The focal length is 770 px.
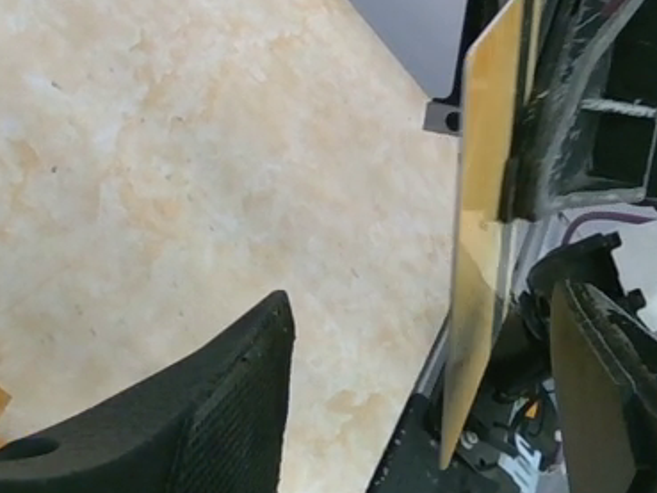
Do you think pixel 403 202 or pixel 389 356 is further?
pixel 403 202

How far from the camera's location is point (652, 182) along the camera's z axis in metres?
0.206

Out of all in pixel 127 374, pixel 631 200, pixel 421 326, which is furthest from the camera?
pixel 421 326

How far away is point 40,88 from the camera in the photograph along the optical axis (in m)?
0.462

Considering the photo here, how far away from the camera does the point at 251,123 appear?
0.575 meters

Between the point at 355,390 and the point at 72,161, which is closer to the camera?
the point at 72,161

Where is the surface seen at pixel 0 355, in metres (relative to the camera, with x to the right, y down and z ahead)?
(-0.147, 0.049, 0.376)

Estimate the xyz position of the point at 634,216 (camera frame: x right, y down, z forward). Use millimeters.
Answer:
(218, -21, 522)

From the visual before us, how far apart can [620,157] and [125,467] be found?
0.554 ft

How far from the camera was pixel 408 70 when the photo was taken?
32.82 inches

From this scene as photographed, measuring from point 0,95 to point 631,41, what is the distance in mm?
357

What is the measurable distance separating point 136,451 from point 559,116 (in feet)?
0.350

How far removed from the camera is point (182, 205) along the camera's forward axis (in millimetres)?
494

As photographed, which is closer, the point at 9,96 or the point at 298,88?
the point at 9,96

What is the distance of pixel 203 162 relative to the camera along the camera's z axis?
1.718ft

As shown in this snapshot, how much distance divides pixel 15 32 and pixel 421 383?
1.143 feet

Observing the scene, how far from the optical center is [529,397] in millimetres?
605

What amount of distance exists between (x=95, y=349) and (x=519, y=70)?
0.321 meters

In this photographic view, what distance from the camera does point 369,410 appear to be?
1.704ft

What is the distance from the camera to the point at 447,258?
0.669m

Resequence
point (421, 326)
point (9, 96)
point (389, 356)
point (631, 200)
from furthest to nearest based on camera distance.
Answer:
point (421, 326) > point (389, 356) > point (9, 96) > point (631, 200)

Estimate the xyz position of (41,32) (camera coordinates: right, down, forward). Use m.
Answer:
(-0.170, -0.129, 0.481)

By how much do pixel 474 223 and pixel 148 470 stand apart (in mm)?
77
